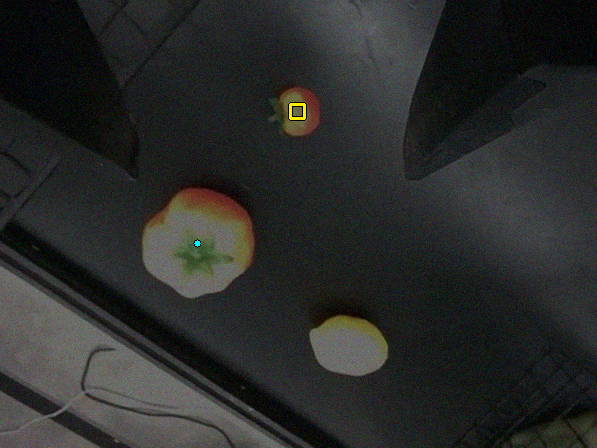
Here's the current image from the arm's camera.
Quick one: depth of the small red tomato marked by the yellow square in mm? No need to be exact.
283 millimeters
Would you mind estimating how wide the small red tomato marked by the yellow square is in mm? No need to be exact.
33 millimeters
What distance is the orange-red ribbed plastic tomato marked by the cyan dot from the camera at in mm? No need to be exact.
280 millimeters
